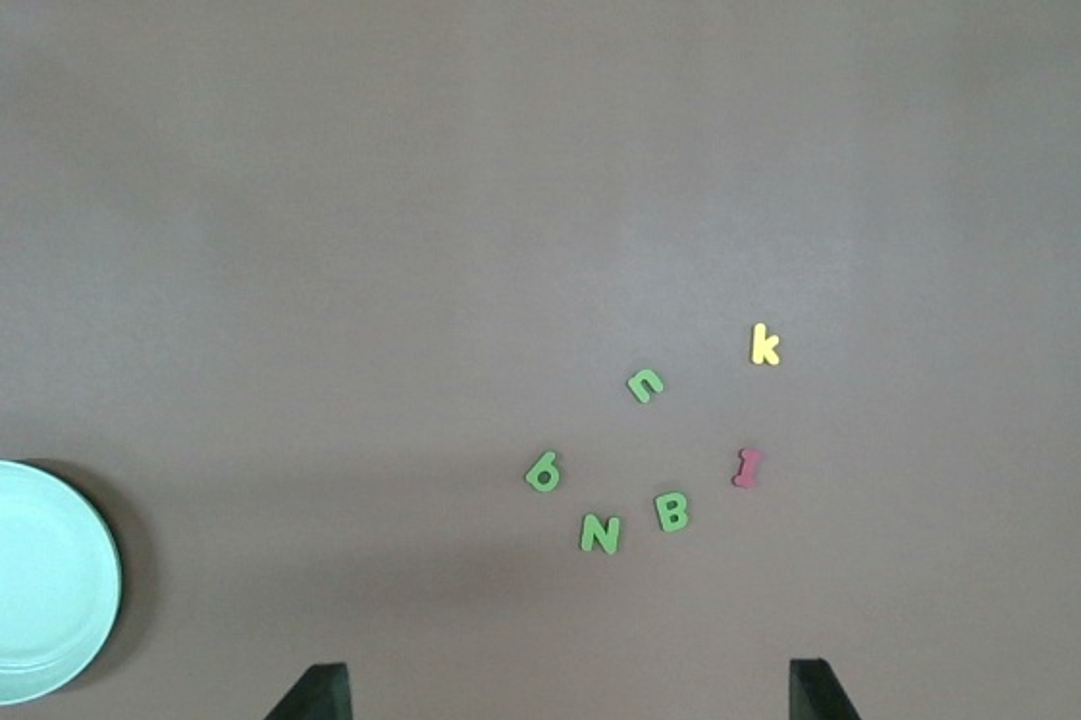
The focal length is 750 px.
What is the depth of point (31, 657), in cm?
61.1
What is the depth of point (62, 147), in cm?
60.0
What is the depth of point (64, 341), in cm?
60.8
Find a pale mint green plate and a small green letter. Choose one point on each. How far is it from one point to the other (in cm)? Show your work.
Pale mint green plate: at (58, 547), depth: about 60.8 cm
Small green letter: at (542, 476), depth: about 62.4 cm
Difference in the image plane: about 40.2 cm
Depth difference = 62.4 - 60.8 = 1.6 cm
Straight-line distance = sqrt(difference in the image plane^2 + depth difference^2) = sqrt(40.2^2 + 1.6^2) = 40.2 cm
